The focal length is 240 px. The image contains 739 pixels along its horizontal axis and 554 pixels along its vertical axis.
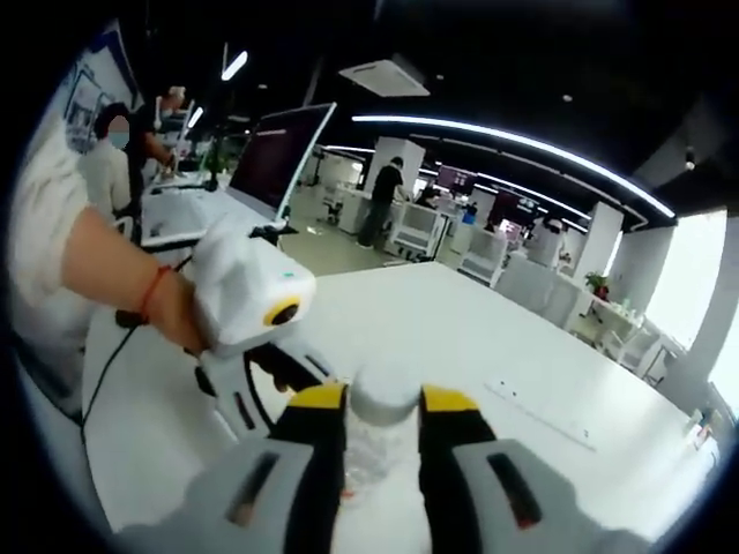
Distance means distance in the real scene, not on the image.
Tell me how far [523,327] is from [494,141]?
15.445 ft

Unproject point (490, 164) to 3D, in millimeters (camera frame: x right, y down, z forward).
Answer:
(2447, -2603, 4590)

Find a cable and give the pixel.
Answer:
(111,358)

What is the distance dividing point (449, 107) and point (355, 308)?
13.399ft

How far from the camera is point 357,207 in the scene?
13.149 feet

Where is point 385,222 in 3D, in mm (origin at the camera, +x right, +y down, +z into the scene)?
(61, -876, 3571)

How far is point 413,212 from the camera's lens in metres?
2.774

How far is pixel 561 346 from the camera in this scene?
0.595m

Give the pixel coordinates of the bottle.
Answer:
[365, 456]

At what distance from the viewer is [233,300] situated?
117 mm

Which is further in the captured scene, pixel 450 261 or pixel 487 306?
pixel 450 261

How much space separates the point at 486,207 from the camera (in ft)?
13.846

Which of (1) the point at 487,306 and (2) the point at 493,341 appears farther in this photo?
(1) the point at 487,306

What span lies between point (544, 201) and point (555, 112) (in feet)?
10.075

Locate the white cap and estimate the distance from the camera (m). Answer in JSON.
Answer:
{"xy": [383, 391], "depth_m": 0.105}

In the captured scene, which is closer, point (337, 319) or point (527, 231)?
point (337, 319)

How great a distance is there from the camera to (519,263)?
113.8 cm

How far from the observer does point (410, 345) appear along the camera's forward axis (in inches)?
17.28

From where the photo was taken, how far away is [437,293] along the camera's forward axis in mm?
718

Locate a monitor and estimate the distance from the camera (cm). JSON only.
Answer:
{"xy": [283, 162], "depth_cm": 39.0}

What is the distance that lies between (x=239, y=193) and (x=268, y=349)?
0.482 meters
